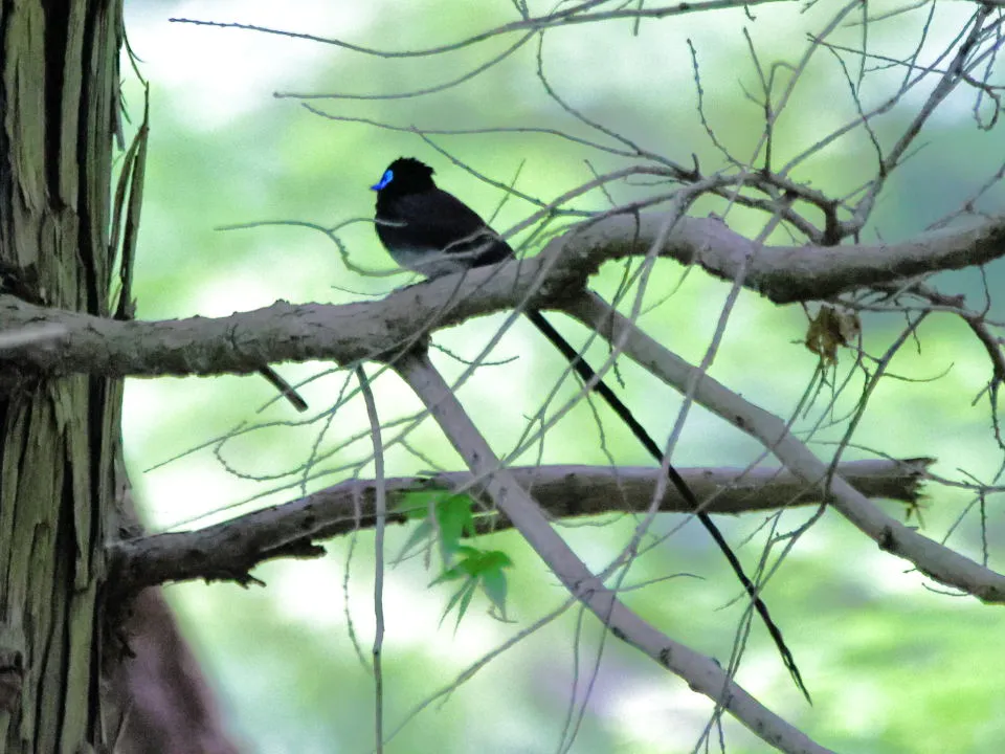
- length estimate for the bird perched on branch: 46.1 centimeters.
- depth reading for the bird perched on branch: 111.9 centimeters.
